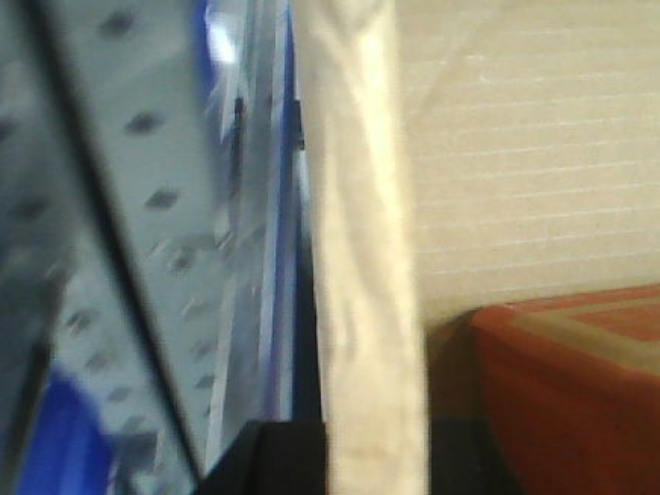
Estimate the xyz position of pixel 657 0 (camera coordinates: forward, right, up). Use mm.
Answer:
(264, 116, 88)

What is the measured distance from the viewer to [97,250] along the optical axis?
0.35 meters

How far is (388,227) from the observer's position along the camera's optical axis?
0.239ft

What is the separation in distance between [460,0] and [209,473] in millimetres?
210

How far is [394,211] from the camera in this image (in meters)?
0.07

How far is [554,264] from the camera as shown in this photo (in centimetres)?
26.2

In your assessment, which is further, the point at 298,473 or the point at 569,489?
the point at 569,489

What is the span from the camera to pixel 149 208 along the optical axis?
0.33 metres

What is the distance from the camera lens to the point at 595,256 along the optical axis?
0.862 feet

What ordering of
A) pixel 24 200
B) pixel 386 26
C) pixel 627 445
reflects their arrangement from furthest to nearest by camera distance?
pixel 24 200, pixel 627 445, pixel 386 26

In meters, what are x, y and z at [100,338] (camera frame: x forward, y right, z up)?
(0.402, -0.122, -0.048)

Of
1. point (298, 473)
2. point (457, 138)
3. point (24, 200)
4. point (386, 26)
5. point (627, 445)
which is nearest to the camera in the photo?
point (386, 26)

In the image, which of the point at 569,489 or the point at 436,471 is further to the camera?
the point at 569,489

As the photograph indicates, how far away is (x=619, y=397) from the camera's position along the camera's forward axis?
0.560ft

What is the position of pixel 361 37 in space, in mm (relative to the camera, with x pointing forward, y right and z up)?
(69, 3, 19)

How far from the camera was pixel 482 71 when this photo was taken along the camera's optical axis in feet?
0.85

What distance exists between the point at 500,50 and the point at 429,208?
60 millimetres

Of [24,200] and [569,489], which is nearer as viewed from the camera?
[569,489]

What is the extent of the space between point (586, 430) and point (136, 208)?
8.48 inches

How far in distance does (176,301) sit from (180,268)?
0.02m

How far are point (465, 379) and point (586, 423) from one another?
2.80 inches

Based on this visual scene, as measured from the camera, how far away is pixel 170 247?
347mm
